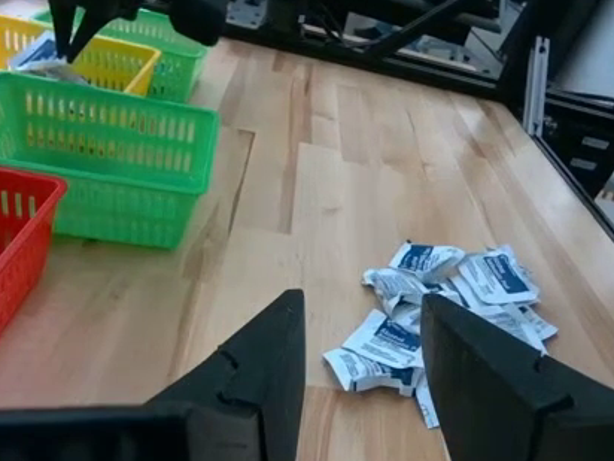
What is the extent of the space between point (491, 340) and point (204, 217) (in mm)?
309

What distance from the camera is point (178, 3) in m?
0.336

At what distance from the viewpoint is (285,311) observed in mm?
94

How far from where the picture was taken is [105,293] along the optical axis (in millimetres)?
290

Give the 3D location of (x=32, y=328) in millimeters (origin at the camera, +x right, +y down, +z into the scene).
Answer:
(-146, 52, 261)

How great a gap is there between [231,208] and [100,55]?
0.706 ft

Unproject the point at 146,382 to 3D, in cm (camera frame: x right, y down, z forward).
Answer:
(-8.2, 7.8, 25.0)

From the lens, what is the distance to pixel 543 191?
534 millimetres

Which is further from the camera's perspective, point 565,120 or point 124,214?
point 565,120

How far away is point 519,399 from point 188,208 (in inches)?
10.31

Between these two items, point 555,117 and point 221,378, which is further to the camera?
point 555,117

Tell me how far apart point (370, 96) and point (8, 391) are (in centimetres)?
54.5

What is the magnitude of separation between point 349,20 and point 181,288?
89.3cm

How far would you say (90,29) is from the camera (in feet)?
1.212

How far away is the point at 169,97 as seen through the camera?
504mm

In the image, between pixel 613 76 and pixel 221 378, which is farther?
pixel 613 76

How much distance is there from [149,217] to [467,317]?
25.2 cm

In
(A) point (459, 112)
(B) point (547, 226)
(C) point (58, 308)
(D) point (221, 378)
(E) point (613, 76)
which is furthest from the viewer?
(E) point (613, 76)

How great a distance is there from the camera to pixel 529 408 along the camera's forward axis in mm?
60

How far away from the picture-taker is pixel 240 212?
1.257 ft

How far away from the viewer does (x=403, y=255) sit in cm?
36.8

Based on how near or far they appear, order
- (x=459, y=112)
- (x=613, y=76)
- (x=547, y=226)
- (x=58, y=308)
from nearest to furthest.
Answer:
1. (x=58, y=308)
2. (x=547, y=226)
3. (x=459, y=112)
4. (x=613, y=76)

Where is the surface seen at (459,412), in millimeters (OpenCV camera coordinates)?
(26, 31, 82)
